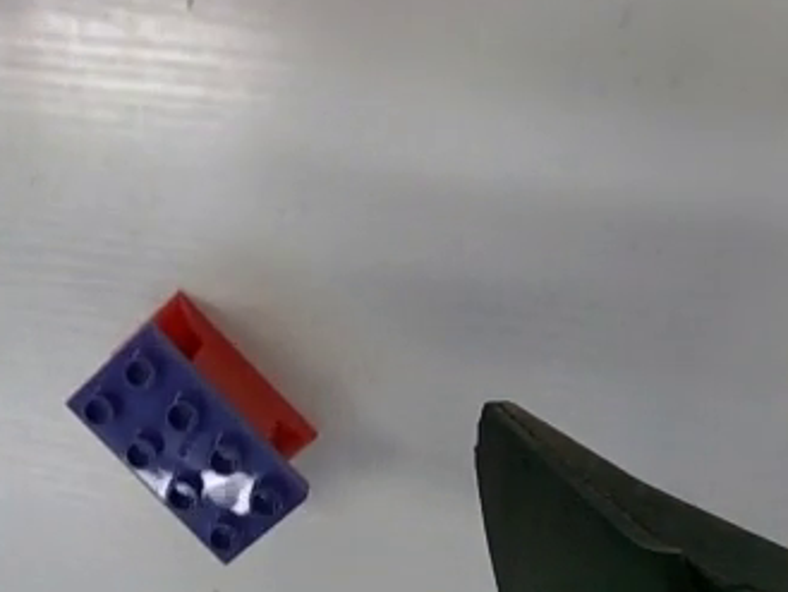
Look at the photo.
Prompt: Pushing the blue brick @ (147,403) leftward: does that bring it nearer the image centre?
Response: no

Prompt: Which half of the picture would contain the blue brick @ (147,403), left or right, after a flip that keeps the top and bottom edges where they are?
Response: right

